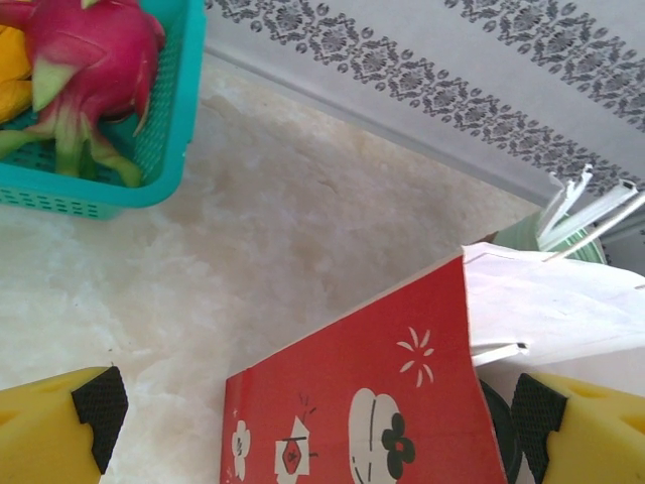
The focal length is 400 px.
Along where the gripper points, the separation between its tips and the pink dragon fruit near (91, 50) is 254mm.
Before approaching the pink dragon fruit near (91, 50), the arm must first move 169mm to the left and 74mm up.
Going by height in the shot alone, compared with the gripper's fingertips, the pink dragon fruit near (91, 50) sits higher.
